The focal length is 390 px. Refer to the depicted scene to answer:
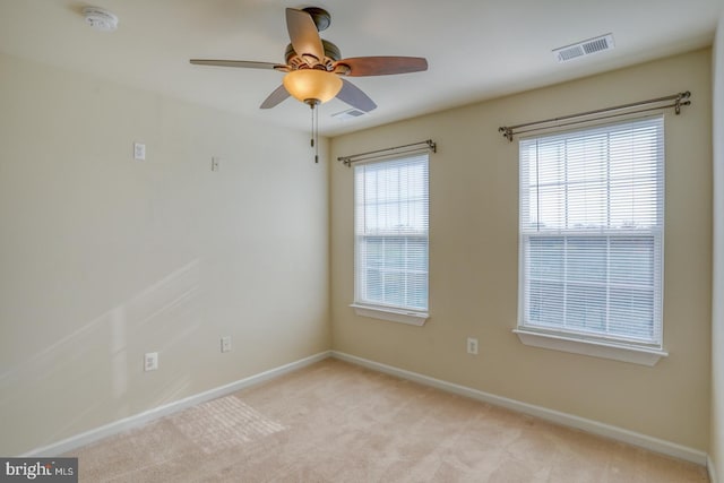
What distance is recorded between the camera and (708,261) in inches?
90.0

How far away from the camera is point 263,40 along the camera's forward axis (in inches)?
85.8

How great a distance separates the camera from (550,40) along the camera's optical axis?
2.22 metres

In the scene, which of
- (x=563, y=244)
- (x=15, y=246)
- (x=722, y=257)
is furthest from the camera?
(x=563, y=244)

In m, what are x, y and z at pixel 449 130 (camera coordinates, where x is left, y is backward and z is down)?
(-0.77, -3.42, -0.97)

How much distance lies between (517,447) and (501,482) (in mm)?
416

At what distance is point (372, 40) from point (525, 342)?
2.38 m

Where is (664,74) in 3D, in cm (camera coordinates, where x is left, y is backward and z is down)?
(-189, -243, -105)

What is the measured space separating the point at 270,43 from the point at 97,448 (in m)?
2.79

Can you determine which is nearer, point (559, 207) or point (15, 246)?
point (15, 246)

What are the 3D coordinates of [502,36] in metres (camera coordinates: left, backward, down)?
(-0.79, -2.18, -1.15)

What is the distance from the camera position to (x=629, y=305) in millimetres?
2568

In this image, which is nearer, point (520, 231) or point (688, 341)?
point (688, 341)

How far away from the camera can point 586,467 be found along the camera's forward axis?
2307 mm

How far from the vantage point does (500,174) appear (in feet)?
10.2

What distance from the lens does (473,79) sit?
277 centimetres

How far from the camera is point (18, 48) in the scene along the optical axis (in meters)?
2.26

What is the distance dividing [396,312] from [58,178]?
286 centimetres

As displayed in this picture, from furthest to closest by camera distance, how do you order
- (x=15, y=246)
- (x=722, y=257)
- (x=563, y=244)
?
1. (x=563, y=244)
2. (x=15, y=246)
3. (x=722, y=257)

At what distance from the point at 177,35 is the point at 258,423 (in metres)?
2.60

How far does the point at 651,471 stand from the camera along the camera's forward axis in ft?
7.45

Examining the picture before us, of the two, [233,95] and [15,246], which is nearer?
[15,246]

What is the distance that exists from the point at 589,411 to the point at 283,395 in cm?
237
